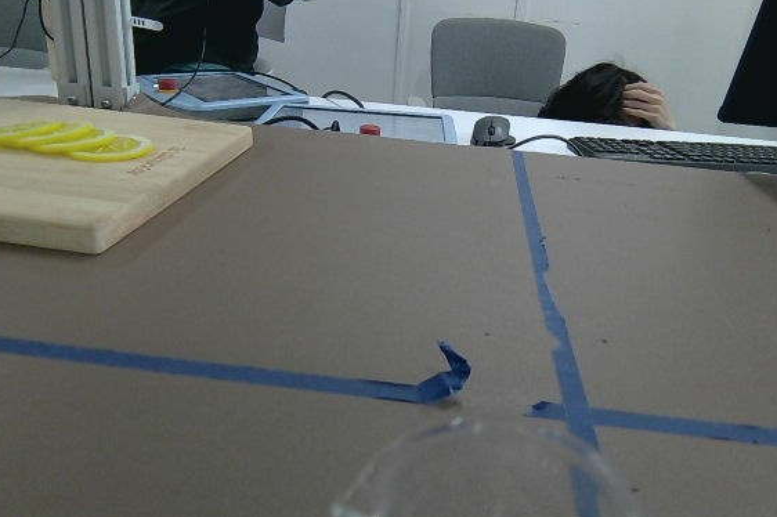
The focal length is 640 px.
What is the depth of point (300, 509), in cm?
19.4
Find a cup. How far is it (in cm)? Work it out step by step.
Pixel: (495, 498)
Edge pixels: (340, 499), (631, 499)
Size in pixels = 631 - 340 = 291 px
Actual size: about 9.5 cm
Depth = focal length * actual size / size in pixels = 640 * 9.5 / 291 = 20.9 cm
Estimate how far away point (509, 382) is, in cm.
26.4
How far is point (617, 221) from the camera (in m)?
0.45
